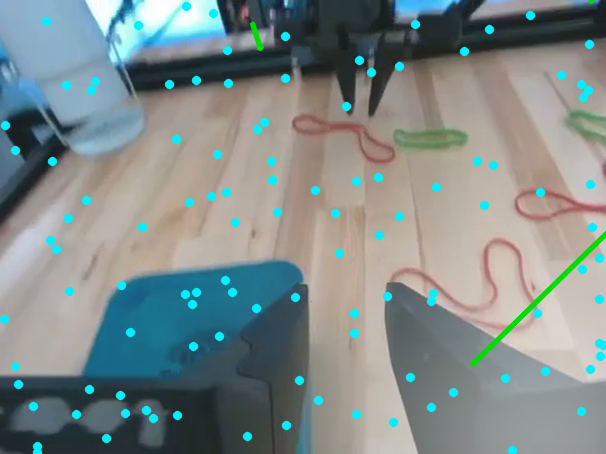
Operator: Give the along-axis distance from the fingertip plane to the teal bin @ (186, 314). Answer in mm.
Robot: 159 mm
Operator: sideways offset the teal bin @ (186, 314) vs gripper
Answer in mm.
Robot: left: 102 mm
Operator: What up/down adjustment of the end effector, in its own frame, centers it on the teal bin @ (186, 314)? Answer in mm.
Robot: down: 101 mm
